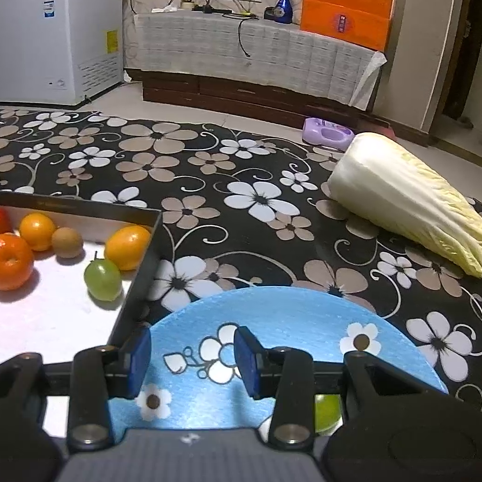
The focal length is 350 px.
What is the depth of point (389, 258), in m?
0.291
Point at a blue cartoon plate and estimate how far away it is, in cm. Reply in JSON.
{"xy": [192, 387], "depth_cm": 19.1}
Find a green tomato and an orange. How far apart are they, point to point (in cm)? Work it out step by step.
Green tomato: at (102, 277), depth ≈ 23.1 cm
Orange: at (125, 246), depth ≈ 24.4 cm
Offset across the image ≈ 2.5 cm
Depth offset = 24.4 - 23.1 = 1.3 cm
Straight-line distance = √(offset across the image² + depth offset²) = √(2.5² + 1.3²) = 2.8 cm
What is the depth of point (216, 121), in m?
1.602
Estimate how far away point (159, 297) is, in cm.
24.7
